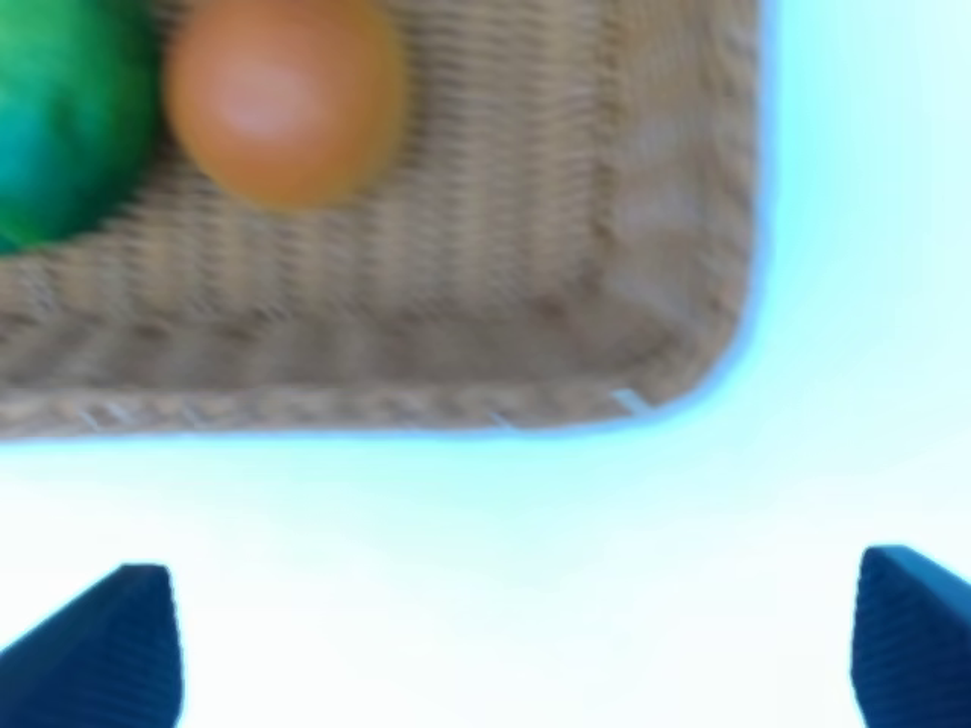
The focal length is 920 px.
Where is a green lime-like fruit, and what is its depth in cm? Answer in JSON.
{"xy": [79, 59], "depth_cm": 24.4}
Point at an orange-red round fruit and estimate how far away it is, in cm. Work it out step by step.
Location: (289, 90)
Opposite edges: (167, 105), (407, 105)
Apparent size = 407 - 167 = 240 px
Physical size ~ 6.7 cm
Depth = focal length * physical size / apparent size = 920 * 6.7 / 240 = 25.7 cm
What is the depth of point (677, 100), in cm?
26.4
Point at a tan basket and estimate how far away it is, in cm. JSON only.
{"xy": [543, 272], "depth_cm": 30.5}
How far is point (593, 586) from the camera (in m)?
0.320
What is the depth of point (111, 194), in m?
0.268
